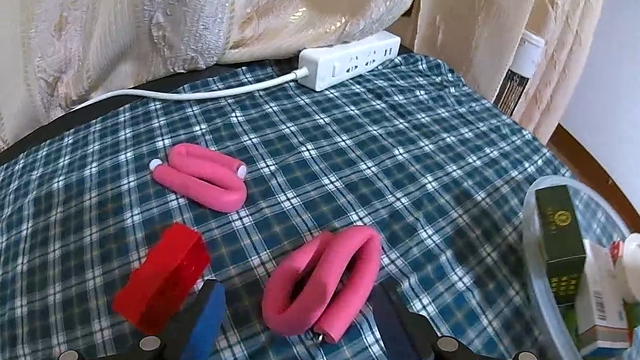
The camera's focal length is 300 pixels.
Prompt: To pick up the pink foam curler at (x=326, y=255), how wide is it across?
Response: The estimated width of the pink foam curler at (x=326, y=255) is 4.9cm.

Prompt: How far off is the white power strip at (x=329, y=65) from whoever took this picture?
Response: The white power strip at (x=329, y=65) sits 30.2cm from the camera.

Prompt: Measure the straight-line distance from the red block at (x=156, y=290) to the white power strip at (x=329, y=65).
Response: The actual distance between the red block at (x=156, y=290) and the white power strip at (x=329, y=65) is close to 28.3cm.

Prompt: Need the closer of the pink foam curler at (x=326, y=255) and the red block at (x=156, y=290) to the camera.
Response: The pink foam curler at (x=326, y=255) and the red block at (x=156, y=290) differ in depth, and the closer of them is the red block.

